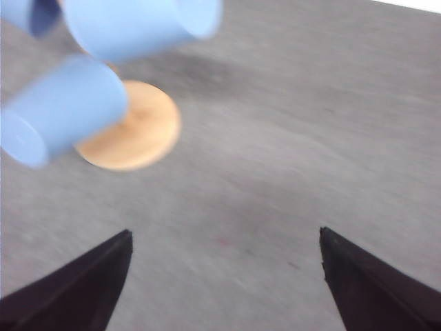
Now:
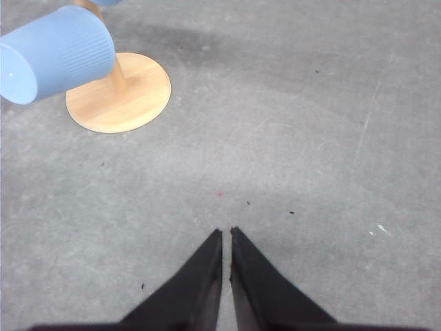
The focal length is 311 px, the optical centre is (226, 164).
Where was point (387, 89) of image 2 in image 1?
[399, 133]
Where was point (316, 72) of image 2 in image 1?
[327, 110]
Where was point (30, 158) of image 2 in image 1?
[36, 193]
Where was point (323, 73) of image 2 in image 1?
[334, 112]
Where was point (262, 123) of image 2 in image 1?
[270, 166]
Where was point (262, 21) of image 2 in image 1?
[275, 50]
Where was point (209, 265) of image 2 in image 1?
on the gripper
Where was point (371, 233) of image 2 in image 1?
hidden
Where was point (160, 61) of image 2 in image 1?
[169, 92]
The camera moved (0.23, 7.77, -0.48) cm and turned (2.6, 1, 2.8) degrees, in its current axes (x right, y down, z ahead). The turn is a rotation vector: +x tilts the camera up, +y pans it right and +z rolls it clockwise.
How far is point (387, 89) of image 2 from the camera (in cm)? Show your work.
Match in image 1: (399, 133)
Lens distortion: small
With the camera's turn undone = (399, 133) rotated by (-2.6, -1, -2.8) degrees = (390, 139)
Shift in y = 139 − 89 = 50 px
Pixels from centre = 139 − 164 = -25 px
Depth = (focal length × move down − pixels from centre × move ahead) ÷ shift = (311 × 7.77 − (-25) × (-0.48)) ÷ 50 = (2416.47 − 12) ÷ 50 = 2404.47 ÷ 50 = 48.1 cm
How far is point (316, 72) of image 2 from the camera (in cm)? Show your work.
Match in image 1: (327, 110)
Lens distortion: small
With the camera's turn undone = (327, 110) rotated by (-2.6, -1, -2.8) degrees = (318, 120)
Shift in y = 120 − 72 = 48 px
Pixels from centre = 120 − 164 = -44 px
Depth = (focal length × move down − pixels from centre × move ahead) ÷ shift = (311 × 7.77 − (-44) × (-0.48)) ÷ 48 = (2416.47 − 21.12) ÷ 48 = 2395.35 ÷ 48 = 49.9 cm
